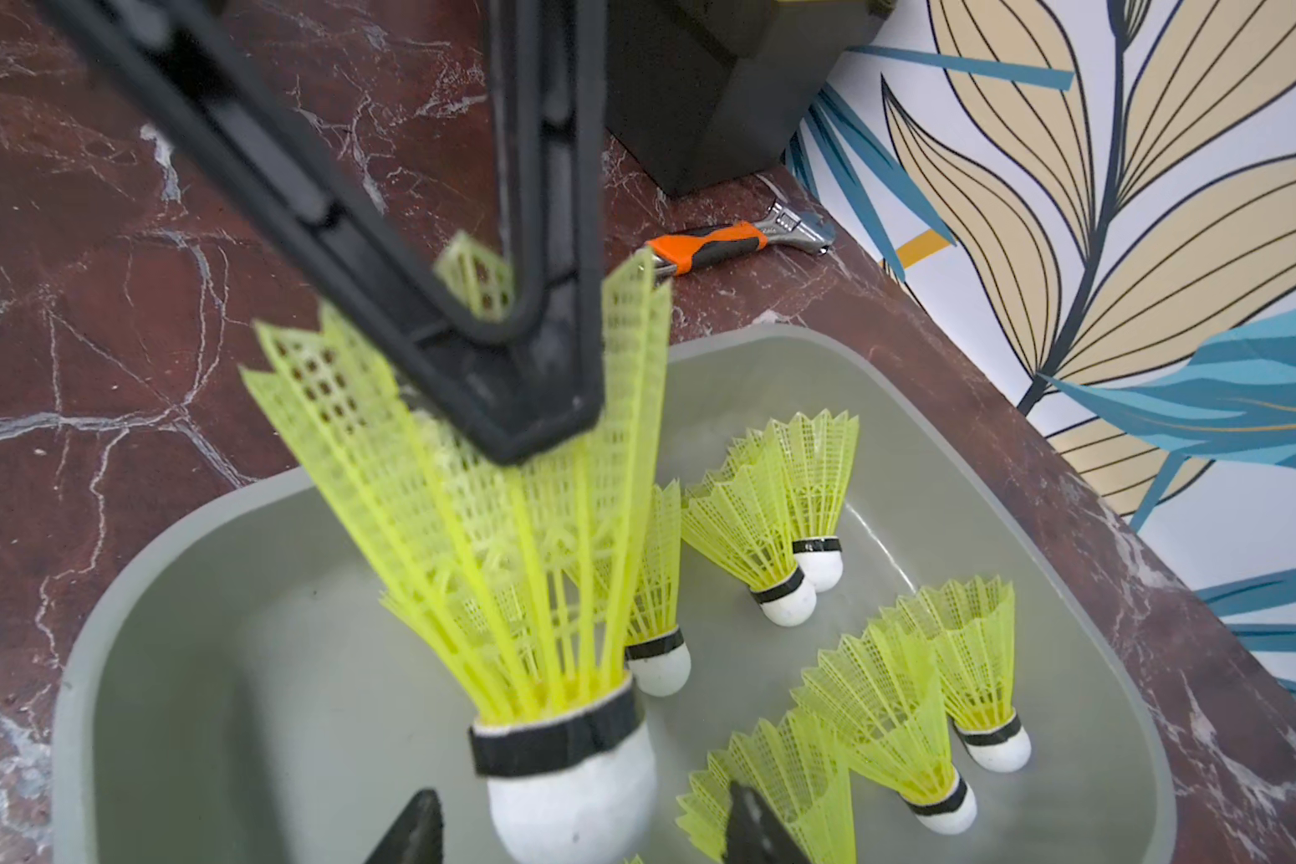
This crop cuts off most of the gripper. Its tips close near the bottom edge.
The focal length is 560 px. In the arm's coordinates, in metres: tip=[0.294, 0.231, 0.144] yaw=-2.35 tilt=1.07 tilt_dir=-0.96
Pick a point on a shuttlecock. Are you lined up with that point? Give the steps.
Shuttlecock: at (873, 687)
Spot straight below the gripper: (587, 817)
Gap right in the picture ≈ 0.176 m
Gap up in the picture ≈ 0.065 m
Picture right, in the arm's axes = (cos(yaw), sin(yaw)) = (cos(-2.35), sin(-2.35)) = (-0.703, -0.711)
Picture up, in the arm's axes = (-sin(yaw), cos(yaw)) = (0.711, -0.703)
Move = gap right × picture right + gap up × picture up = 0.176 × (-0.703, -0.711) + 0.065 × (0.711, -0.703) = (-0.078, -0.171) m
Goal = tip + move = (0.294, 0.231) + (-0.078, -0.171) = (0.216, 0.060) m
Distance to move = √((-0.078)² + (-0.171)²) = 0.188 m
Lined up (within 0.02 m)? 0.188 ≥ 0.02, so no
